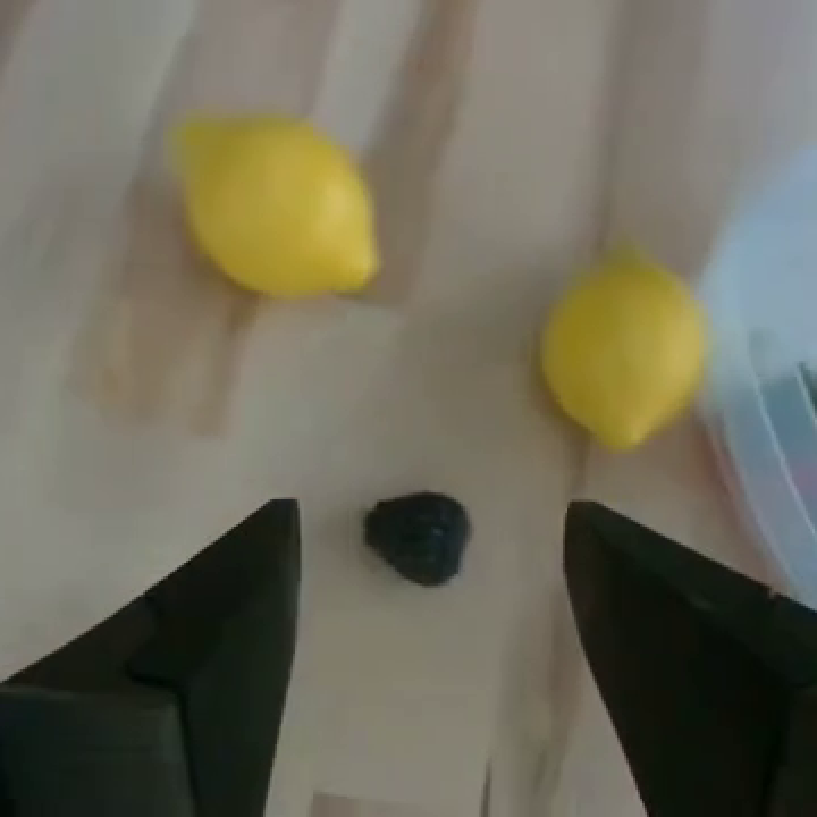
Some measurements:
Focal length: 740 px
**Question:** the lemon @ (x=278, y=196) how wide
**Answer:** approx. 45mm

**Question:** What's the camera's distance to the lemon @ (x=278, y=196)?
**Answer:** approx. 177mm

